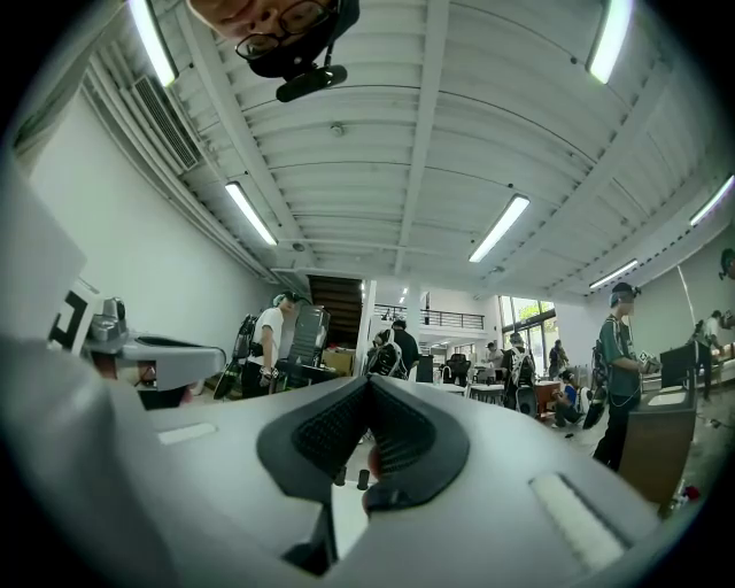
* **nearest pick (point (254,262), point (451,346)):** Point (254,262)
* **real distance point (254,262) to point (270,240):** 119 cm
* **camera proximity point (331,176) vs point (439,325):** Point (331,176)
* **point (226,346) depth (from camera):** 293 cm
* **range to point (270,240):** 227 cm
* **depth reading for point (238,162):** 143 cm
* **distance between point (451,346) and point (439,325):** 112 cm
